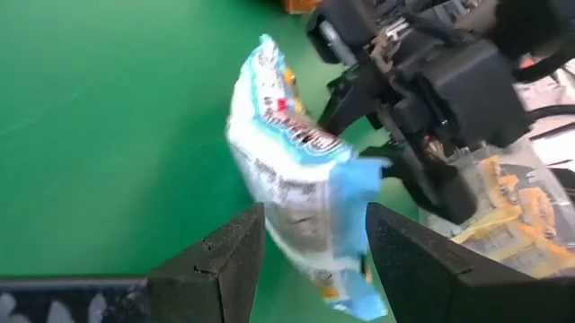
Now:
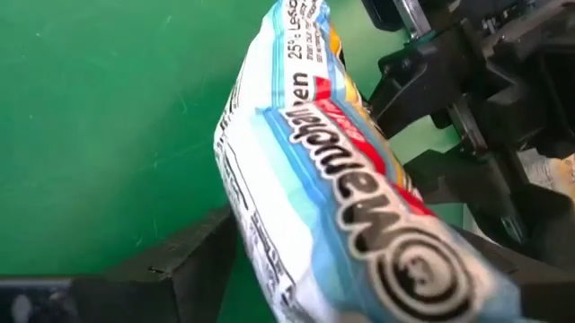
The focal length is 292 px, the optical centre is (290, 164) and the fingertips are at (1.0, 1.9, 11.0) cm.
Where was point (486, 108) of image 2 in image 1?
[395, 112]
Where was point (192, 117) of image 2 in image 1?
[199, 128]
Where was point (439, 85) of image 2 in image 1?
[362, 99]
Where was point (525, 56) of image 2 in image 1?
[410, 78]
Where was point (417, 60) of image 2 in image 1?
[347, 84]
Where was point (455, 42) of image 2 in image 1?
[370, 71]
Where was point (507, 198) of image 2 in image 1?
[421, 172]
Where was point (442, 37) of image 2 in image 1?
[361, 68]
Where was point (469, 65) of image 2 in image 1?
[380, 85]
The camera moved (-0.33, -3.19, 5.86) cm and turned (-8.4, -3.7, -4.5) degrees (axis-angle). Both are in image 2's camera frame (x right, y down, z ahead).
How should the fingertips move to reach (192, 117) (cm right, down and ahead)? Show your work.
In image 1: (199, 128)
Lens distortion: small
Corrected for the turn = (199, 128) rotated by (8.4, 3.7, 4.5) degrees = (222, 78)
Parallax in y = 78 − 117 = -39 px
Pixels from centre = 78 − 164 = -86 px
Depth = (focal length × move down − pixels from centre × move ahead) ÷ parallax = (292 × (-3.19) − (-86) × 5.86) ÷ (-39) = (-931.48 − (-503.96)) ÷ (-39) = -427.52 ÷ (-39) = 11.0 cm
Right of the camera = (x − centre x) × depth ÷ focal length = (192 − 290) × 11.0 ÷ 292 = -3.7 cm
Down from the camera = (y − centre y) × depth ÷ focal length = (117 − 164) × 11.0 ÷ 292 = -1.8 cm
From the fingertips = (right, down, depth) − fingertips = (-3.7, -1.8, 11.0) − (1.0, 1.9, 11.0) = (-4.7, -3.7, 0.0) cm
Would closing now pinch that exact spot? no
